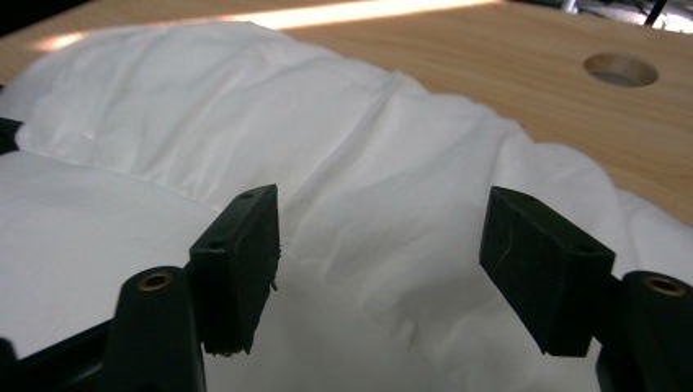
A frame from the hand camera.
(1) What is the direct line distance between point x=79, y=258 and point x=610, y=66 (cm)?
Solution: 38.5 centimetres
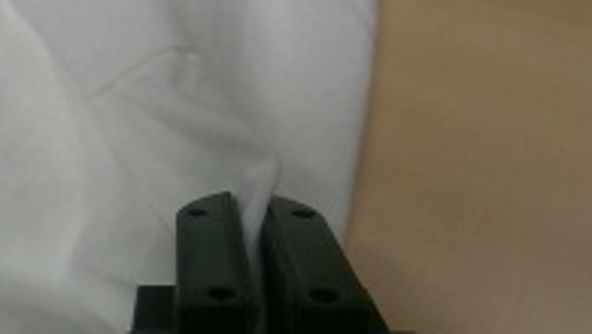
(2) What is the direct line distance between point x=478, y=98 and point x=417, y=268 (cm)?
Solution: 3.5 centimetres
